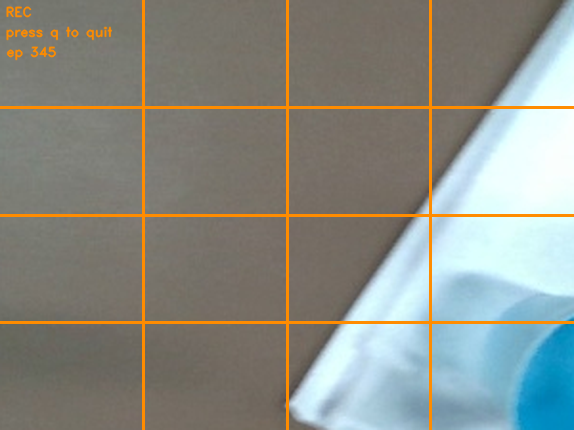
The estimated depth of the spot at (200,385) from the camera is 29.2 centimetres.
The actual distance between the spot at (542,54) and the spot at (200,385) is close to 19.1 centimetres.
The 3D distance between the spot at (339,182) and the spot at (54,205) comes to 10.7 centimetres.
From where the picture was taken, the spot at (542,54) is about 29.9 centimetres away.
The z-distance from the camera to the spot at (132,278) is 29.3 centimetres.
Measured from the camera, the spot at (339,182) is 29.7 centimetres away.
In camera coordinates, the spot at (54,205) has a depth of 29.5 centimetres.
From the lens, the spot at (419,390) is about 29.1 centimetres away.
